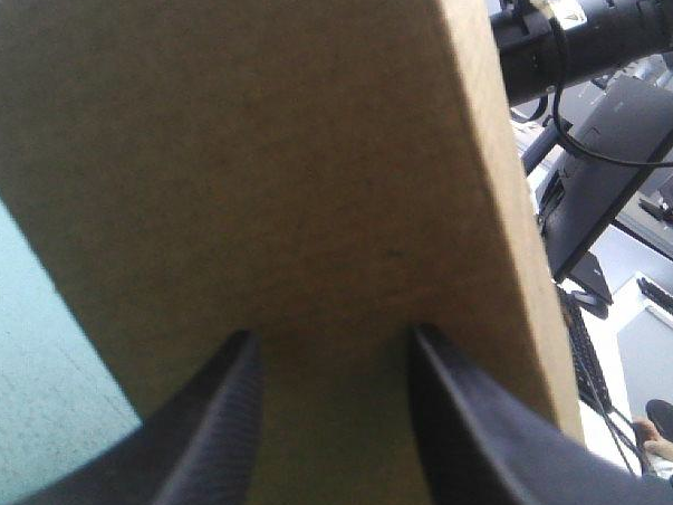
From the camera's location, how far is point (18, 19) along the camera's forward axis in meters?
0.102

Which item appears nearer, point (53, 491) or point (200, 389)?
point (53, 491)

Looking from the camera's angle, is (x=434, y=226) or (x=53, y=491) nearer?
(x=53, y=491)

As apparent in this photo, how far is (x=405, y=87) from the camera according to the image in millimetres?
101

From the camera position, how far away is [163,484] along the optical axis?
67 mm

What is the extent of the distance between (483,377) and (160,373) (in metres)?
0.077

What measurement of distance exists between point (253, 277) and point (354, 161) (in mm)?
34

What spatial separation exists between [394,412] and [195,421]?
59 mm

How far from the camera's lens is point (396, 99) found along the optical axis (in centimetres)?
10.1

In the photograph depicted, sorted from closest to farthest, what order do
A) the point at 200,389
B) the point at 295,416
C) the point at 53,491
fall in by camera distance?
the point at 53,491, the point at 200,389, the point at 295,416

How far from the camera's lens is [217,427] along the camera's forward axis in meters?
0.084

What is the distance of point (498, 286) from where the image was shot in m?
0.115

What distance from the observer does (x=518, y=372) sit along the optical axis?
122 millimetres

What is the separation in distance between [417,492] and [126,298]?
0.272 feet

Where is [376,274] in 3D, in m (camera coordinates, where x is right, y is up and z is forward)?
(0.008, -0.005, 0.116)

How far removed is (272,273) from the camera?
0.387 feet

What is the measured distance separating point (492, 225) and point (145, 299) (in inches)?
3.02

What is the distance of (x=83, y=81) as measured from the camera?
4.15 inches

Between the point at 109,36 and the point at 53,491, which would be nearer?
the point at 53,491

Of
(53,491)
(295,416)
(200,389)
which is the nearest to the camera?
(53,491)

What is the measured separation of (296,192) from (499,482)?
0.064m

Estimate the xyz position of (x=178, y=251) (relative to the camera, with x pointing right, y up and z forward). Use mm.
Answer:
(-34, 0, 118)

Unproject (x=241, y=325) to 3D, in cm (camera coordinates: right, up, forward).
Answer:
(-2.1, -1.6, 12.4)
